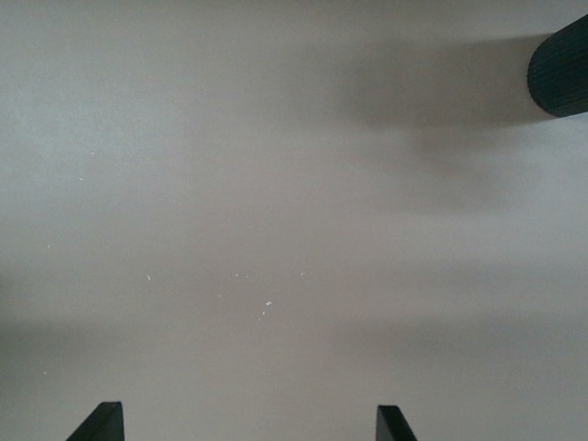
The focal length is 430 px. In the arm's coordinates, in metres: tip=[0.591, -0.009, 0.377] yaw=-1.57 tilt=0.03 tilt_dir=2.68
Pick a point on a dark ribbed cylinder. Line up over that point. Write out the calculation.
Dark ribbed cylinder: pixel (586, 62)
Spot straight below the gripper: (274, 263)
Offset right in the picture ≈ 0.292 m
Offset up in the picture ≈ 0.202 m
Picture right, in the arm's axes = (cos(yaw), sin(yaw)) = (cos(-1.57), sin(-1.57)) = (0.001, -1.000)
Picture up, in the arm's axes = (-sin(yaw), cos(yaw)) = (1.000, 0.001)
Move = offset right × picture right + offset up × picture up = 0.292 × (0.001, -1.000) + 0.202 × (1.000, 0.001) = (0.202, -0.292) m
Target = tip + move = (0.591, -0.009) + (0.202, -0.292) = (0.793, -0.301) m
Length of the move = √(0.202² + (-0.292)²) = 0.355 m
Already lined up (within 0.02 m)? 0.355 ≥ 0.02, so no
